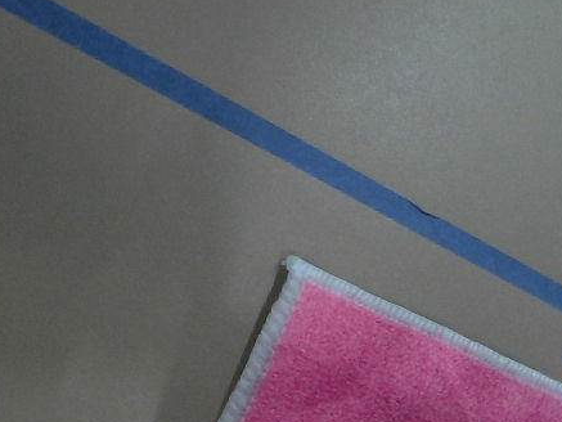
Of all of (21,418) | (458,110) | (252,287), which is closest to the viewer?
(21,418)

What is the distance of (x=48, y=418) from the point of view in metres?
0.180

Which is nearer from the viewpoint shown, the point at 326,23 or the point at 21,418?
the point at 21,418

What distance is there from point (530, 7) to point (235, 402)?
0.207 meters

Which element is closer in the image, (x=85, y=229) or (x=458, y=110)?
(x=85, y=229)

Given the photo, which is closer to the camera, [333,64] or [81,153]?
[81,153]

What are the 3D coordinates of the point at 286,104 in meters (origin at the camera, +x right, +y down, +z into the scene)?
(0.002, -0.039, 0.216)

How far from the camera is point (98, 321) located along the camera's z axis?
18.7cm

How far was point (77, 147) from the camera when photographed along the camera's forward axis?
7.42 inches

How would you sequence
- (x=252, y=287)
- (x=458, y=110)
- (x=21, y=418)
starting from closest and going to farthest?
(x=21, y=418) → (x=252, y=287) → (x=458, y=110)

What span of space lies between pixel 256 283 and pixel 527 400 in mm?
125

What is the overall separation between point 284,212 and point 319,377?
5.9 cm

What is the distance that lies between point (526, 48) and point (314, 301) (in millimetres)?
148

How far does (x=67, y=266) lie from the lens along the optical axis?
0.185m

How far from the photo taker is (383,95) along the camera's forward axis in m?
0.232

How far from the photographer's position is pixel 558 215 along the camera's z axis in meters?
0.258

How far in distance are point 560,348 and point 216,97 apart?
0.176 m

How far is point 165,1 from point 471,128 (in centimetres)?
13.1

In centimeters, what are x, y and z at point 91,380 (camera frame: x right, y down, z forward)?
(-5.8, 5.2, 18.5)

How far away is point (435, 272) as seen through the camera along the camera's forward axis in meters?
0.234

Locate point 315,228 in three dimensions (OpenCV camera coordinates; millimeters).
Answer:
(13, 6, 217)

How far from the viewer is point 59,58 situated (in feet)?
0.618

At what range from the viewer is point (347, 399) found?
8.45 inches
